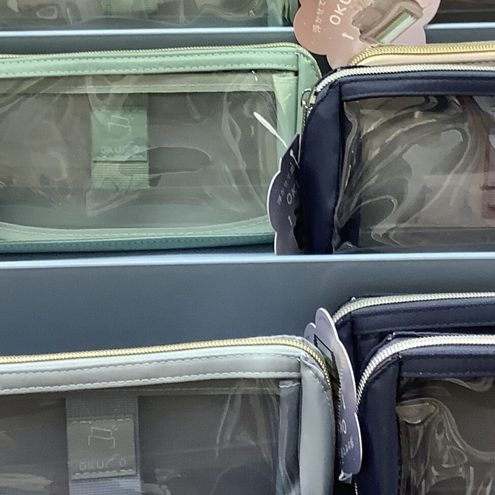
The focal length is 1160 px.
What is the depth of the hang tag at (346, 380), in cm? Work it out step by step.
Endpoints: (318, 308), (358, 473)
Physical size ≈ 7.4 cm
Size in pixels = sqrt((358 - 318)^2 + (473 - 308)^2) = 170 px
Distance = focal length * physical size / size in pixels = 1160 * 7.4 / 170 = 50.5 cm
